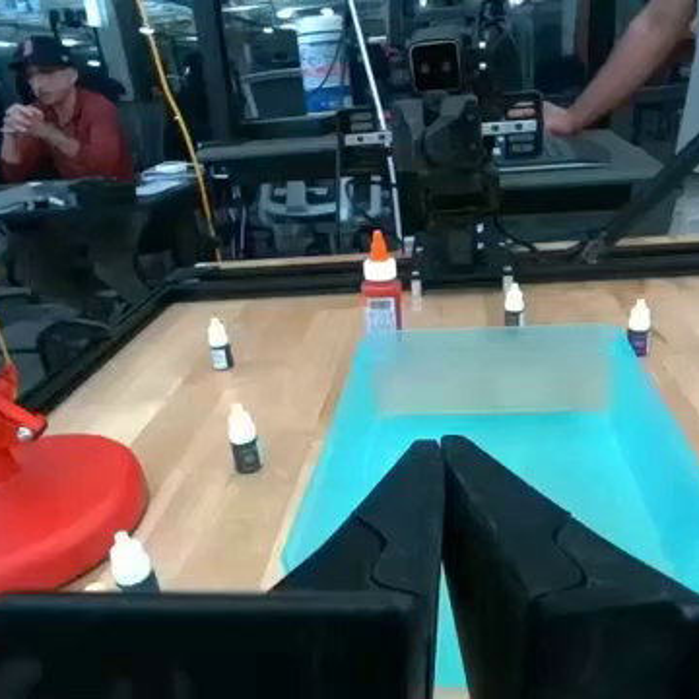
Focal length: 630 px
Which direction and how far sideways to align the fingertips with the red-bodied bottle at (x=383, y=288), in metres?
0.014 metres to the left
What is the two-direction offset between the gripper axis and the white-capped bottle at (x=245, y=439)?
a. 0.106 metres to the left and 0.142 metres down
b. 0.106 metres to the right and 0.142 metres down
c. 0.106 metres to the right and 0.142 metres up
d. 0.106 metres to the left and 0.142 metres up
a
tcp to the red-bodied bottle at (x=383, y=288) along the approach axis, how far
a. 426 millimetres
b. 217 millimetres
a
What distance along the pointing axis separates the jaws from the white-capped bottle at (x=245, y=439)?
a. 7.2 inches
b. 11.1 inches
b
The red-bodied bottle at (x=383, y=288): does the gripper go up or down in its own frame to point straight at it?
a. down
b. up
a
